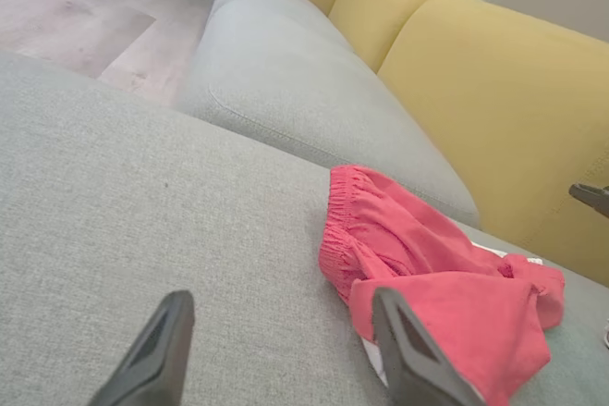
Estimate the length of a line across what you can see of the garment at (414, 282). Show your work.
Actual span ≈ 17.8 cm
Edge pixels: (323, 233), (549, 356)
Apparent span = √((549 - 323)² + (356 - 233)²) = 257 px
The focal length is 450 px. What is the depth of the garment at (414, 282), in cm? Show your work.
Distance from the camera = focal length × actual span / apparent span = 450 × 17.8 / 257 = 31.2 cm
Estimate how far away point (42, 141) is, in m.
0.32
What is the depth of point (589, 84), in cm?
74.7
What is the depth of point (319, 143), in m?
0.70
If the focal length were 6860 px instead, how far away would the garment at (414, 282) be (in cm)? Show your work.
Distance from the camera = focal length × actual span / apparent span = 6860 × 17.8 / 257 = 475.1 cm
